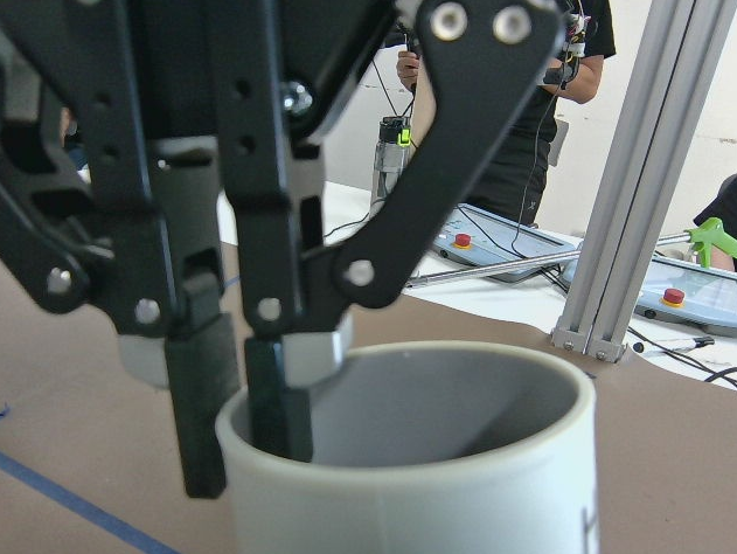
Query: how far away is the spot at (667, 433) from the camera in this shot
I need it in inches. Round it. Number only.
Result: 18
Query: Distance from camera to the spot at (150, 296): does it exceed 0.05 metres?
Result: yes
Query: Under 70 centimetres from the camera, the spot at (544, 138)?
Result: no
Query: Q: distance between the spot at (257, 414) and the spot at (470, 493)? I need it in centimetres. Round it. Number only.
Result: 5
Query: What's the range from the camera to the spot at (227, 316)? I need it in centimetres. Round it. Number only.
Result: 13
